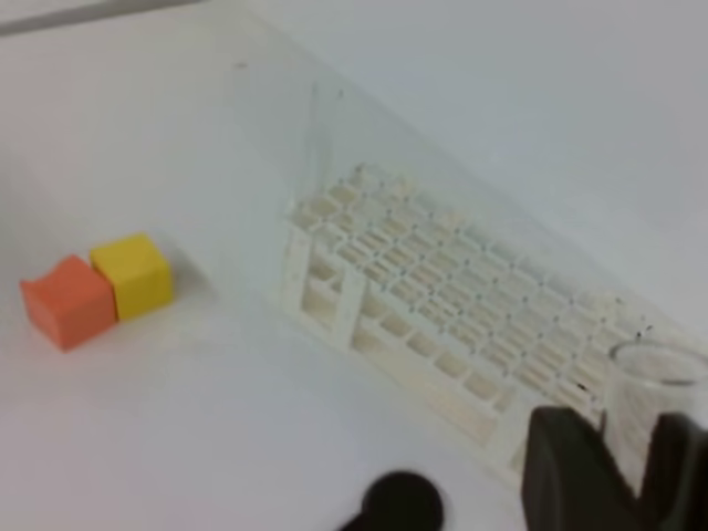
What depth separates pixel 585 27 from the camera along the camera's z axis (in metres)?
0.385

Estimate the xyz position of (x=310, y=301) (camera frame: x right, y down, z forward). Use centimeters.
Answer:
(-1.7, 0.9, 36.4)

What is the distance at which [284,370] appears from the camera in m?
0.348

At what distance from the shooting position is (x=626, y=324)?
1.095 feet

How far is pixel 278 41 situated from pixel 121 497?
433 millimetres

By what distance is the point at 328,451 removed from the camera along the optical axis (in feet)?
1.055

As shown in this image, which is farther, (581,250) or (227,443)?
(581,250)

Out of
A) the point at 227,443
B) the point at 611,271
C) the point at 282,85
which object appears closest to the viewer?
the point at 227,443

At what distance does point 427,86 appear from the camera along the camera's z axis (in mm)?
510

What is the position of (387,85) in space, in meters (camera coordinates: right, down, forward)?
(0.036, -0.159, 0.539)

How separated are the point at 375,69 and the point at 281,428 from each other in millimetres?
339

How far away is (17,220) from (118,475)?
19.0 centimetres

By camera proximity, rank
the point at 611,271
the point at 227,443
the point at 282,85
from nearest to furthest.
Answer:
the point at 227,443
the point at 611,271
the point at 282,85

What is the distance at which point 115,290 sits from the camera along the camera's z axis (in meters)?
0.349

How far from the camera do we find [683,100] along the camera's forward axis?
0.358 m

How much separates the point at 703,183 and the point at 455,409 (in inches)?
7.36

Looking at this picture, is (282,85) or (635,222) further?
(282,85)

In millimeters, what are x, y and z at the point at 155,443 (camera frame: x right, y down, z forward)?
(-86, 73, 313)

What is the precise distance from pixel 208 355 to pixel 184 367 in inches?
0.55

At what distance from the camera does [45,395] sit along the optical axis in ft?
1.060

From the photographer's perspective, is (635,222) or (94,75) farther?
(94,75)

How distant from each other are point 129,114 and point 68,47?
10.5 cm

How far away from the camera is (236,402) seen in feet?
1.091
